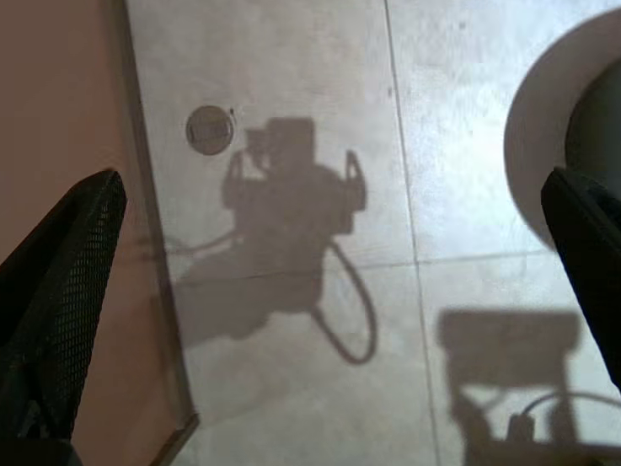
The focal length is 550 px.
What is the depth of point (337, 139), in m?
0.631
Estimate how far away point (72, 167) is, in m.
0.526
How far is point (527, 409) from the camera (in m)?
0.622
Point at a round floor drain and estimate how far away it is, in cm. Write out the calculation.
Pixel: (211, 130)
Endpoints: (210, 105), (210, 155)
Size in the image = 155 − 105 = 50 px
Real size ≈ 5.9 cm
Depth = focal length × real size ÷ size in the image = 550 × 5.9 ÷ 50 = 64.9 cm
